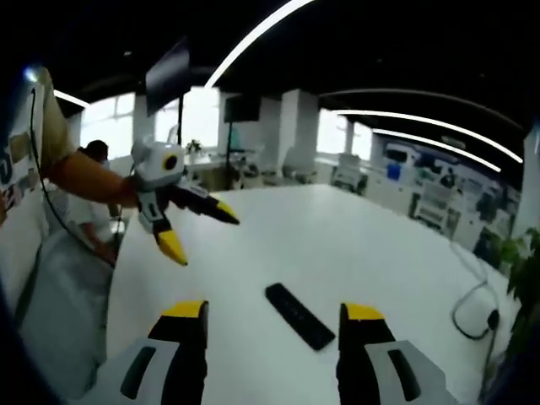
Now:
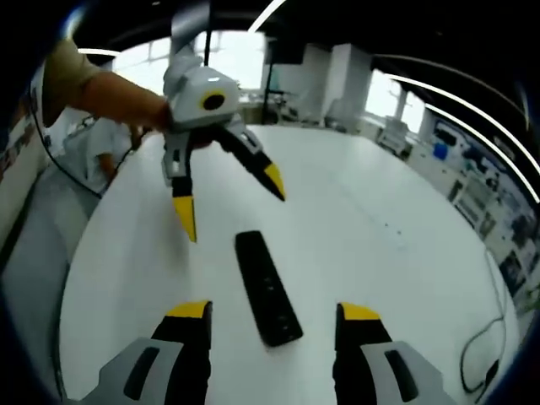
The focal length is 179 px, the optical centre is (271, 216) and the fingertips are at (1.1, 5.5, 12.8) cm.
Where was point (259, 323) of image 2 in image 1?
[301, 335]
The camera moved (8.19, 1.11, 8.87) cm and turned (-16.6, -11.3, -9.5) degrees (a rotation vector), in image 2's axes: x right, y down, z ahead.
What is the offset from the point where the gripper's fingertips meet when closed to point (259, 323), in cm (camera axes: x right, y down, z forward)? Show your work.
Same point in image 1: (301, 335)
Lens distortion: too large to triangulate
Depth ≈ 15.7 cm
Right of the camera ≈ -1.2 cm
Down from the camera ≈ 10.9 cm
From the fingertips = (right, down, depth) − fingertips = (-1.2, 10.9, 15.7) − (1.1, 5.5, 12.8) = (-2.3, 5.4, 2.9) cm
Between the fingers? no
